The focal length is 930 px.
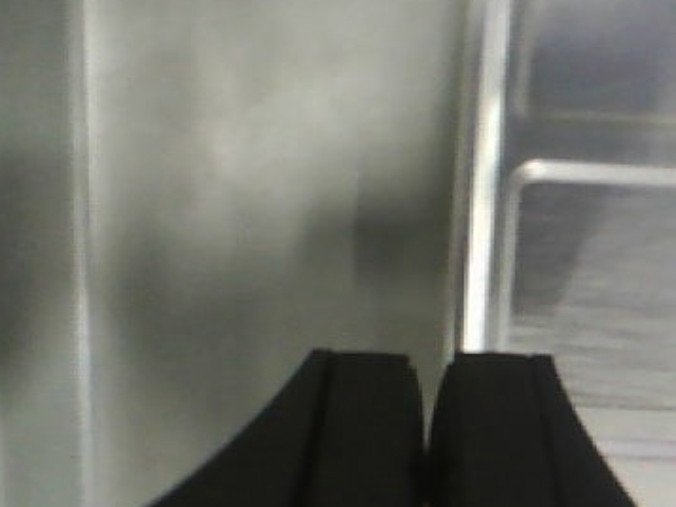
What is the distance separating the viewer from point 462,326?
15.3 centimetres

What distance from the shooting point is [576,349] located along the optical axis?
15.4 cm

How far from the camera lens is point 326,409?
0.102m

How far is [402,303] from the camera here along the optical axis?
156mm

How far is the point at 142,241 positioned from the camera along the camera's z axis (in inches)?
6.19

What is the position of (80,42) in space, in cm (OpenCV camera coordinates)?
(-4.0, -3.3, 14.8)

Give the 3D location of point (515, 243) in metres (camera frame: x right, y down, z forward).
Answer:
(0.029, -0.002, 0.150)

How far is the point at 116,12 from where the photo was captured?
0.147 meters

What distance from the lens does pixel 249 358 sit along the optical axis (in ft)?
0.532

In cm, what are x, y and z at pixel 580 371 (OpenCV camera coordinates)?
(4.1, 2.0, 15.5)

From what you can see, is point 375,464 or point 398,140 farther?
point 398,140

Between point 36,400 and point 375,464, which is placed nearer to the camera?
point 375,464

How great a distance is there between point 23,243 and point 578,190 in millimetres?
89

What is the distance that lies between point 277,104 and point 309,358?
51 mm

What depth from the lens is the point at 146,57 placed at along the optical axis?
0.148m

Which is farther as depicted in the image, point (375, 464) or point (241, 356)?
point (241, 356)

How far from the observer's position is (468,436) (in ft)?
0.310

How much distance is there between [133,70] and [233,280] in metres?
0.037

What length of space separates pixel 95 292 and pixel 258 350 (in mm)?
29

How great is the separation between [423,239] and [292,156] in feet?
0.083
